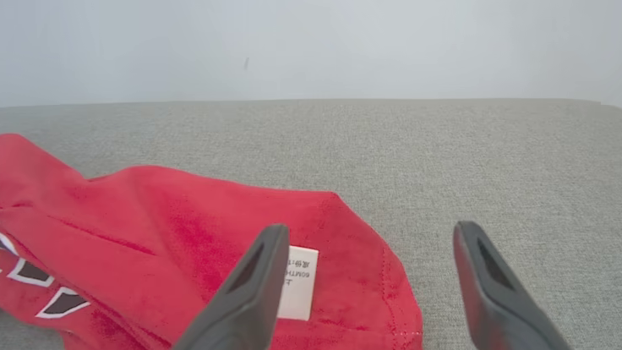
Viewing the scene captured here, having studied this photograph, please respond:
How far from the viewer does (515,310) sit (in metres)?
0.07

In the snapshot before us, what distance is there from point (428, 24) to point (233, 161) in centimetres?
39.3

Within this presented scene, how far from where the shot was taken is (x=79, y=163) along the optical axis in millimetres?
352

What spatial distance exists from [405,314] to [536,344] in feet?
0.42

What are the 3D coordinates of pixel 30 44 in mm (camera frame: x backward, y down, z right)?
(-682, -184, -397)

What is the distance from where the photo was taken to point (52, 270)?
0.625ft

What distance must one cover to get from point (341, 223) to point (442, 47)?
48.2 cm

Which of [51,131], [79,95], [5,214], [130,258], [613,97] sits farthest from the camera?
[79,95]

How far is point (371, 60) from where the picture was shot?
622 millimetres

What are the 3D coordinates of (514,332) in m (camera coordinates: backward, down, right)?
(-0.070, 0.030, 0.038)

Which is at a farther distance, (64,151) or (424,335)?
(64,151)

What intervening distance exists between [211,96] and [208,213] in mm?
495

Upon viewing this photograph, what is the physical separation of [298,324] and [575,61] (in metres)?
0.61

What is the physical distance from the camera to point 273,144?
35.9 cm

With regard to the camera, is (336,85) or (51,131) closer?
(51,131)

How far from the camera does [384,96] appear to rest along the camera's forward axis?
2.103 feet

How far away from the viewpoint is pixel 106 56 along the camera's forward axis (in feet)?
2.21

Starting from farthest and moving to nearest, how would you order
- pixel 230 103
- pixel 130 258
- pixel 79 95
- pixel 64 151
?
pixel 79 95 → pixel 230 103 → pixel 64 151 → pixel 130 258

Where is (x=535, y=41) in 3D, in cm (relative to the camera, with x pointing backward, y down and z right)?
(-57.3, -19.5, 32.4)

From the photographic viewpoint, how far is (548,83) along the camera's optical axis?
59.3 centimetres

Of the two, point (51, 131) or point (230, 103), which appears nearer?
point (51, 131)

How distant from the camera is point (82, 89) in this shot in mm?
703

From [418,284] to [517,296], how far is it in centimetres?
14.1
